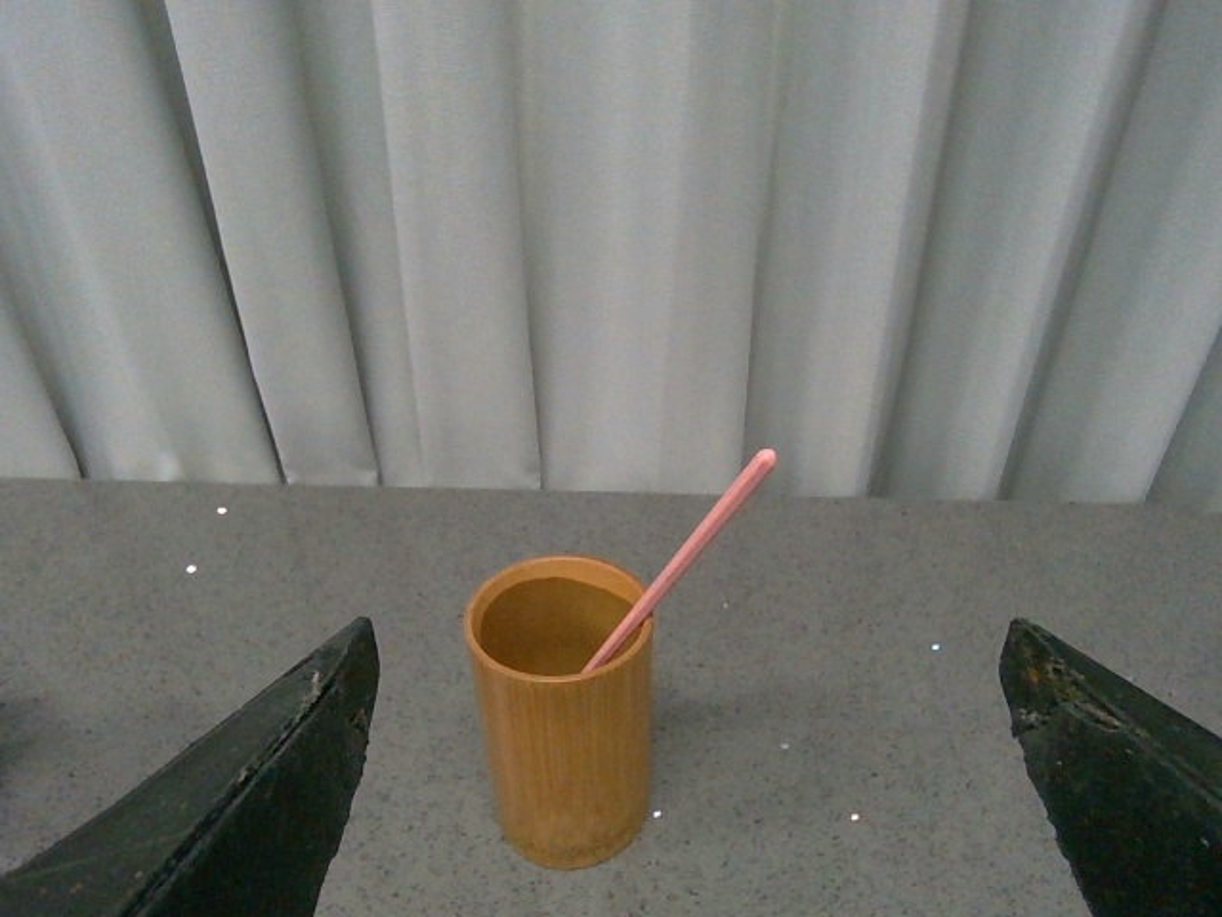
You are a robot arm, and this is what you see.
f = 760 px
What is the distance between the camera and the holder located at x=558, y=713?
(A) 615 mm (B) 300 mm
B
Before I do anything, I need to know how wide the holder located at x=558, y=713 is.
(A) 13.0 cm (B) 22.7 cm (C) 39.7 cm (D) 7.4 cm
D
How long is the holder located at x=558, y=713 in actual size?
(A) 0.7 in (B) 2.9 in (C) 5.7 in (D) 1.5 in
C
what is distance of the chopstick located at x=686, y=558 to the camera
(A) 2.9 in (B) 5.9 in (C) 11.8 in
C
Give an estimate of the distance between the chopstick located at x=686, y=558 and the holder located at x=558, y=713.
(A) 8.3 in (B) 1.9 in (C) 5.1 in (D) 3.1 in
D
